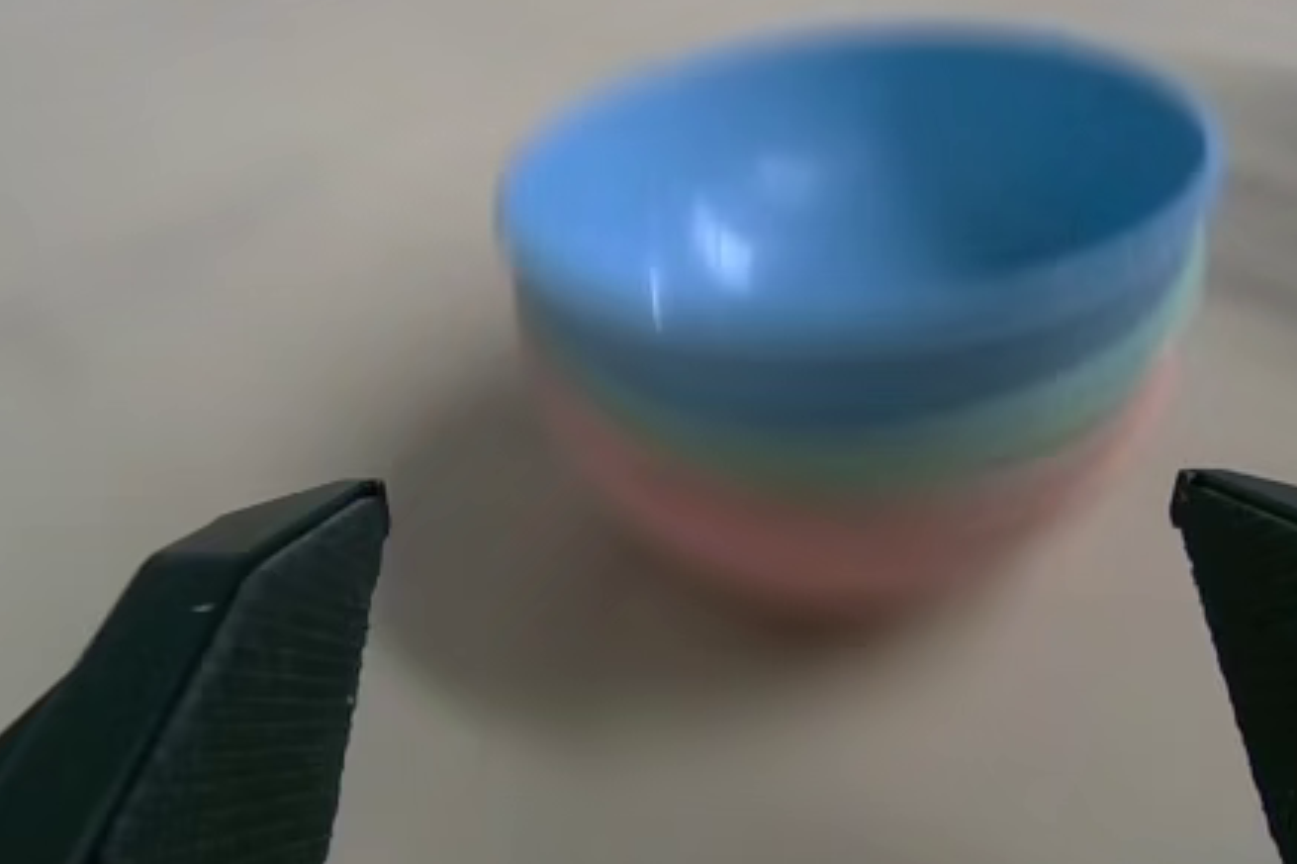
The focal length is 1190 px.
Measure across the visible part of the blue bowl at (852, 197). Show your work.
Physical size ≈ 12.9 cm
Edges: (510, 174), (1197, 222)
Apparent size = √((1197 − 510)² + (222 − 174)²) = 689 px
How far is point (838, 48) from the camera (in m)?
0.276
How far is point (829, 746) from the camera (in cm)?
22.3
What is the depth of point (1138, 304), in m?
0.194
